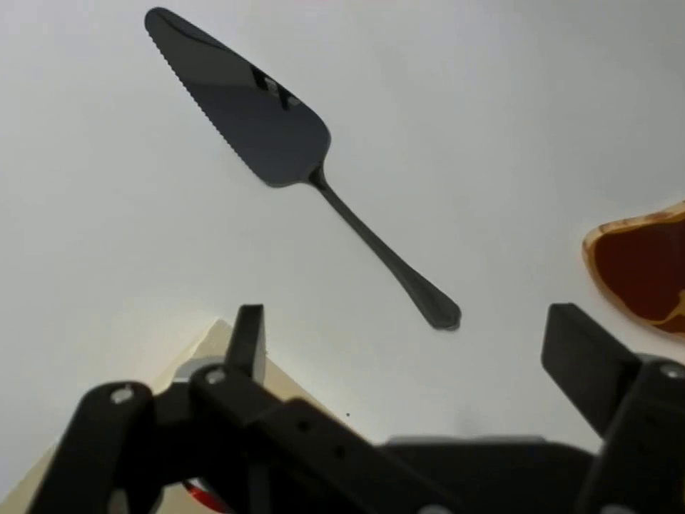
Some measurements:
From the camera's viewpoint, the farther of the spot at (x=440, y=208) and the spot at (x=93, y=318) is the spot at (x=93, y=318).
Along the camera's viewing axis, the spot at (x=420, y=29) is 25.0 cm out.
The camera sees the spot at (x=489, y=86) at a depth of 25.6 cm.
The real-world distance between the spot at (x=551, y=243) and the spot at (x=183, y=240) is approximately 20.7 cm.
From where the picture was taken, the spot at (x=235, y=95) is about 27.2 cm away.
